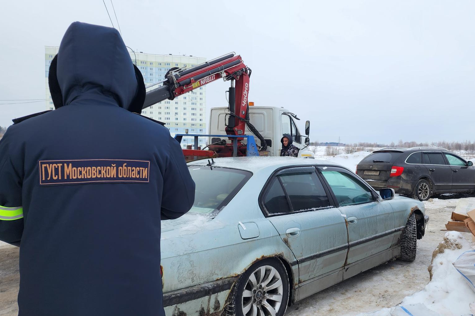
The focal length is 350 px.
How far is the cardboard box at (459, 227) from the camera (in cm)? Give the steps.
Edge pixels: (445, 227), (470, 230)
True size ≈ 30.5 cm
Apparent size = √((470 - 445)² + (230 - 227)²) = 25 px
Distance from the camera = focal length · true size / apparent size = 350 · 30.5 / 25 = 427.0 cm
